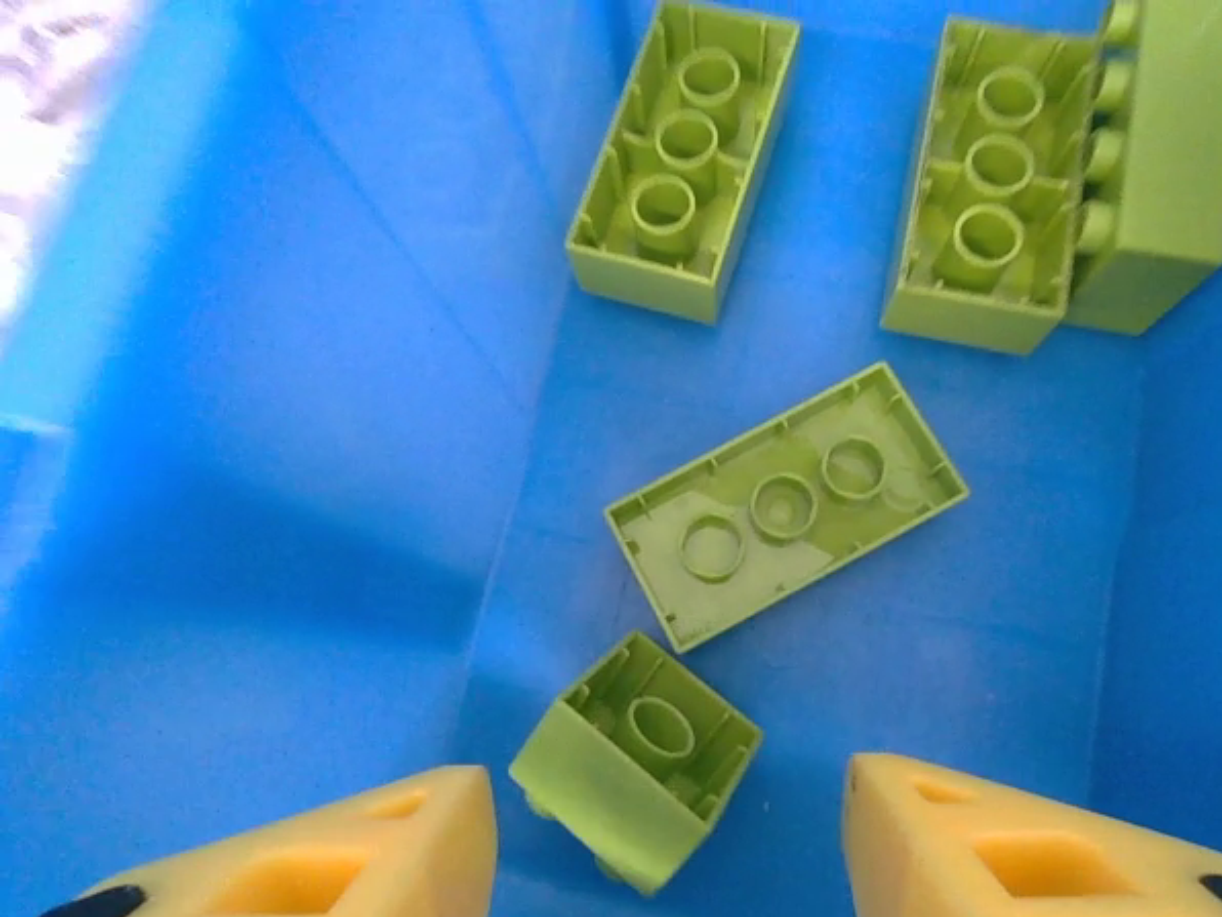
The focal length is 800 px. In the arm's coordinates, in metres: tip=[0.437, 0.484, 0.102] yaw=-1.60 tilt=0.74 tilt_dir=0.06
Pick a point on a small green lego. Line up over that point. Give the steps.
Small green lego: pixel (636, 760)
Spot straight below the gripper: (687, 777)
Error right in the picture ~ -0.008 m
Error up in the picture ~ 0.004 m
Picture right, in the arm's axes = (cos(yaw), sin(yaw)) = (cos(-1.60), sin(-1.60)) = (-0.029, -1.000)
Picture up, in the arm's axes = (-sin(yaw), cos(yaw)) = (1.000, -0.029)
Move = error right * picture right + error up * picture up = -0.008 * (-0.029, -1.000) + 0.004 * (1.000, -0.029) = (0.004, 0.008) m
Target = tip + move = (0.437, 0.484) + (0.004, 0.008) = (0.441, 0.492) m
Distance to move = sqrt(0.004**2 + 0.008**2) = 0.009 m
Lined up to begin with (within 0.02 m)? 0.009 < 0.02, so yes
